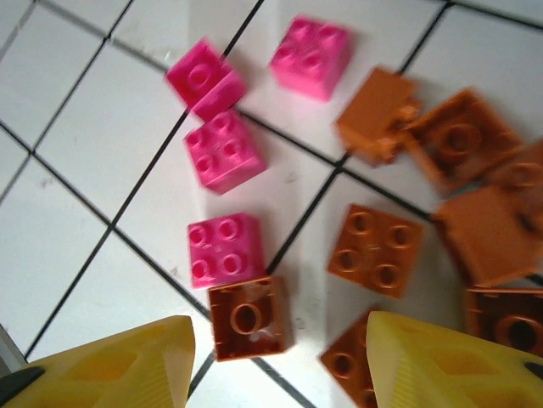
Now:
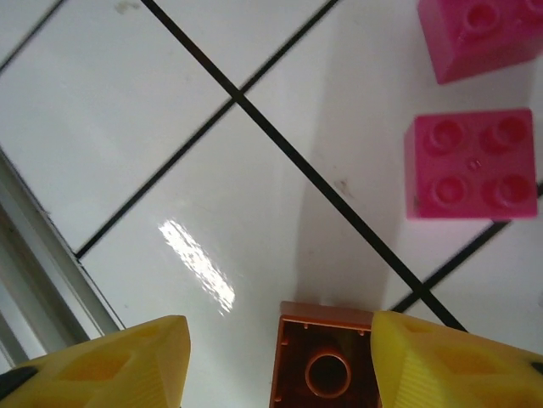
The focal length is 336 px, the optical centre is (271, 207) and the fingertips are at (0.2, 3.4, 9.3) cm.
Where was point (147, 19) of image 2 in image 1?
[57, 190]
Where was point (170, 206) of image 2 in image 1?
[80, 306]
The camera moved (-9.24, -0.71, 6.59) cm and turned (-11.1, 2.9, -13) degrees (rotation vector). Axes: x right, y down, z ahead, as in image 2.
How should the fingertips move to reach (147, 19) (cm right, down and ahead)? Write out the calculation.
Same point in image 1: (57, 190)
Lens distortion: small
Corrected for the turn = (57, 190) rotated by (11.1, -2.9, 13) degrees = (40, 68)
Shift in x = 40 − 147 = -107 px
Pixels from centre = 40 − 271 = -231 px
Depth = (focal length × move right − pixels from centre × move ahead) ÷ shift = (336 × (-9.24) − (-231) × 6.59) ÷ (-107) = (-3104.64 − (-1522.29)) ÷ (-107) = -1582.35 ÷ (-107) = 14.8 cm
Right of the camera = (x − centre x) × depth ÷ focal length = (147 − 271) × 14.8 ÷ 336 = -5.5 cm
Down from the camera = (y − centre y) × depth ÷ focal length = (19 − 207) × 14.8 ÷ 336 = -8.3 cm
From the fingertips = (right, down, depth) − fingertips = (-5.5, -8.3, 14.8) − (0.2, 3.4, 9.3) = (-5.7, -11.7, 5.5) cm
Between the fingers? no
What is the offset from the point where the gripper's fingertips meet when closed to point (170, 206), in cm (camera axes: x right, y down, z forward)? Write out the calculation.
Same point in image 1: (80, 306)
Lens distortion: small
Corrected for the turn = (80, 306) rotated by (11.1, -2.9, 13) degrees = (52, 194)
Shift in x = 52 − 170 = -118 px
Pixels from centre = 52 − 271 = -219 px
Depth = (focal length × move right − pixels from centre × move ahead) ÷ shift = (336 × (-9.24) − (-219) × 6.59) ÷ (-118) = (-3104.64 − (-1443.21)) ÷ (-118) = -1661.43 ÷ (-118) = 14.1 cm
Right of the camera = (x − centre x) × depth ÷ focal length = (170 − 271) × 14.1 ÷ 336 = -4.2 cm
Down from the camera = (y − centre y) × depth ÷ focal length = (206 − 207) × 14.1 ÷ 336 = 0.0 cm
From the fingertips = (right, down, depth) − fingertips = (-4.2, 0.0, 14.1) − (0.2, 3.4, 9.3) = (-4.4, -3.4, 4.8) cm
Between the fingers? no
